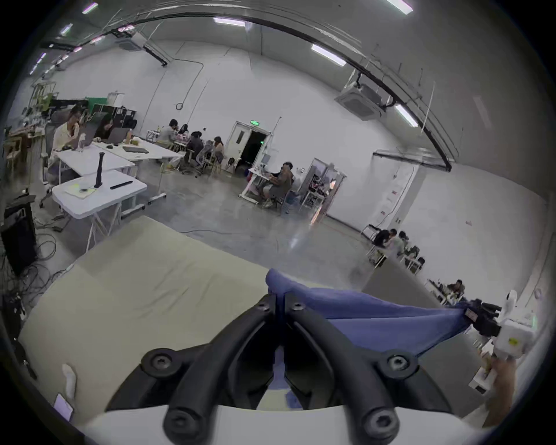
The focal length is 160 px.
1. Range to the surface at (400, 189)?
6.18 metres
2. I want to know how far the surface at (187, 221) is from the camera.
2.13 metres
3. Tell me how far it is between the surface at (400, 189) and the surface at (321, 257).
6.04 metres
4. How much distance separates the camera from the surface at (287, 260)?
2.57 metres
5. the surface at (274, 106) further from lens than the surface at (321, 257)
(Y/N)
Y
6. Compare the depth of the surface at (355, 253) and the surface at (367, 203). Which is farther?
The surface at (367, 203)
